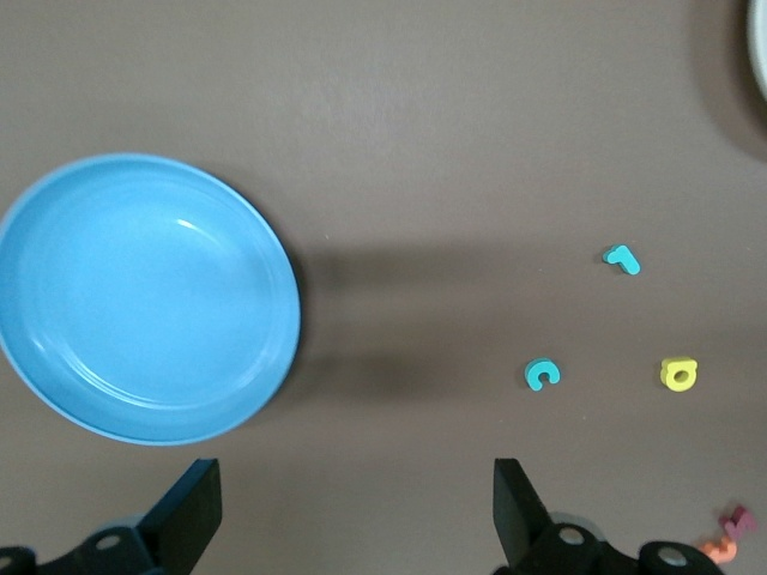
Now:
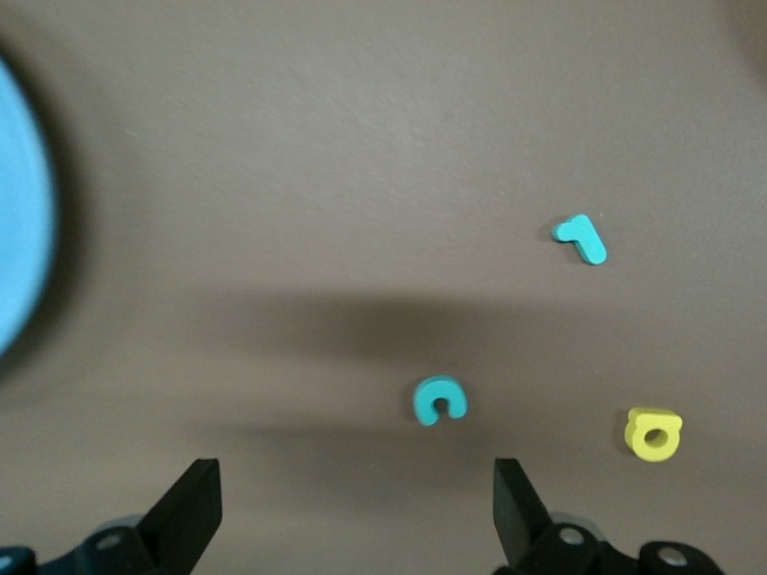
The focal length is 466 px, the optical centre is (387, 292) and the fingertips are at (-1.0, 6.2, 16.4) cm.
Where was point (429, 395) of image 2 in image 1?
[536, 372]
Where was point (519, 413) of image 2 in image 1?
[593, 374]
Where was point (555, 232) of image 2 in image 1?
[605, 258]
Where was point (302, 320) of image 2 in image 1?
[447, 332]
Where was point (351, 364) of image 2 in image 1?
[483, 358]
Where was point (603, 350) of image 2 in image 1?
[642, 326]
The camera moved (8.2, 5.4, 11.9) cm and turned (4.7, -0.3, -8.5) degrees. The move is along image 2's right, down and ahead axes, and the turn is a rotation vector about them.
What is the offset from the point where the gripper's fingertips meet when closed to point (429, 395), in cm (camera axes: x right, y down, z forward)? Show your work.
Same point in image 1: (536, 372)
Lens distortion: small
Without the rotation = (536, 372) rotated by (-4.7, 0.3, 8.5) degrees = (525, 434)
Parallax in x = 525 − 429 = 96 px
Pixels from centre = 525 − 387 = 138 px
Depth = (focal length × move right − pixels from centre × move ahead) ÷ parallax = (466 × 8.2 − 138 × 11.9) ÷ 96 = (3821.2 − 1642.2) ÷ 96 = 2179 ÷ 96 = 22.7 cm
Right of the camera = (x − centre x) × depth ÷ focal length = (429 − 387) × 22.7 ÷ 466 = 2.0 cm
Down from the camera = (y − centre y) × depth ÷ focal length = (395 − 292) × 22.7 ÷ 466 = 5.0 cm
From the fingertips = (right, down, depth) − fingertips = (2.0, 5.0, 22.7) − (-1.0, 6.2, 16.4) = (3.0, -1.2, 6.3) cm
Between the fingers? no
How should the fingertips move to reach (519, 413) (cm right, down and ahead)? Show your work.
Same point in image 1: (593, 374)
Lens distortion: small
Without the rotation = (593, 374) rotated by (-4.7, 0.3, 8.5) degrees = (583, 445)
Parallax in x = 583 − 519 = 64 px
Pixels from centre = 583 − 387 = 196 px
Depth = (focal length × move right − pixels from centre × move ahead) ÷ parallax = (466 × 8.2 − 196 × 11.9) ÷ 64 = (3821.2 − 2332.4) ÷ 64 = 1488.8 ÷ 64 = 23.3 cm
Right of the camera = (x − centre x) × depth ÷ focal length = (519 − 387) × 23.3 ÷ 466 = 6.6 cm
Down from the camera = (y − centre y) × depth ÷ focal length = (413 − 292) × 23.3 ÷ 466 = 6.1 cm
From the fingertips = (right, down, depth) − fingertips = (6.6, 6.1, 23.3) − (-1.0, 6.2, 16.4) = (7.6, -0.1, 6.9) cm
Between the fingers? no
